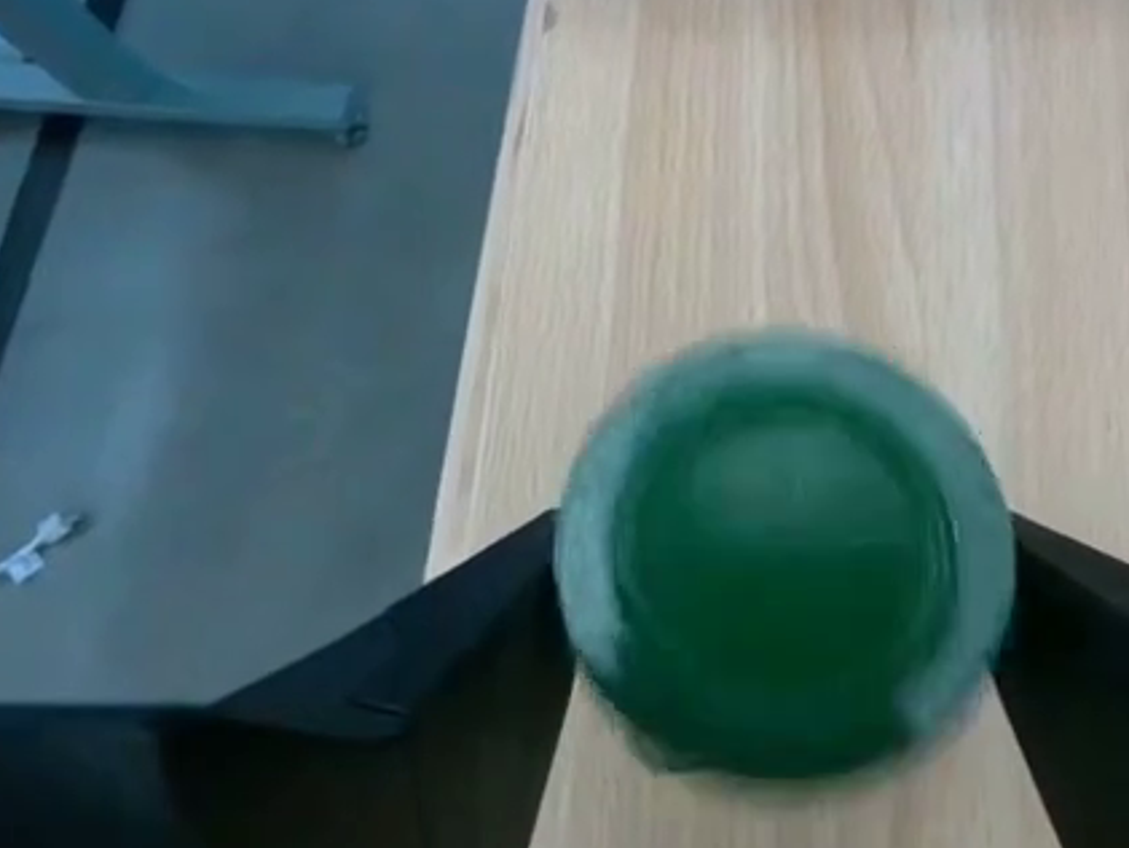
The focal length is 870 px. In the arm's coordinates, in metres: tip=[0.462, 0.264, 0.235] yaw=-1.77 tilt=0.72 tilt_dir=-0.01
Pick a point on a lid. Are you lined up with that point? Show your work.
Lid: pixel (623, 589)
Where the gripper would land if lowered vertically: (766, 561)
Gap right in the image ≈ -0.011 m
Gap up in the image ≈ -0.008 m
Image right, in the arm's axes = (cos(yaw), sin(yaw)) = (cos(-1.77), sin(-1.77)) = (-0.198, -0.980)
Image up, in the arm's axes = (-sin(yaw), cos(yaw)) = (0.980, -0.198)
Move = gap right × image right + gap up × image up = -0.011 × (-0.198, -0.980) + (-0.008) × (0.980, -0.198) = (-0.006, 0.012) m
Target = tip + move = (0.462, 0.264) + (-0.006, 0.012) = (0.456, 0.276) m
Distance to move = √((-0.006)² + 0.012²) = 0.013 m
Lined up (within 0.02 m)? 0.013 < 0.02, so yes
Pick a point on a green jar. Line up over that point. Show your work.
Green jar: pixel (789, 551)
Where the gripper would land if lowered vertically: (766, 561)
Gap right in the image ≈ 0.005 m
Gap up in the image ≈ -0.005 m
Image right, in the arm's axes = (cos(yaw), sin(yaw)) = (cos(-1.77), sin(-1.77)) = (-0.198, -0.980)
Image up, in the arm's axes = (-sin(yaw), cos(yaw)) = (0.980, -0.198)
Move = gap right × image right + gap up × image up = 0.005 × (-0.198, -0.980) + (-0.005) × (0.980, -0.198) = (-0.006, -0.004) m
Target = tip + move = (0.462, 0.264) + (-0.006, -0.004) = (0.456, 0.260) m
Distance to move = √((-0.006)² + (-0.004)²) = 0.007 m
Lined up before the move (within 0.02 m)? 0.007 < 0.02, so yes
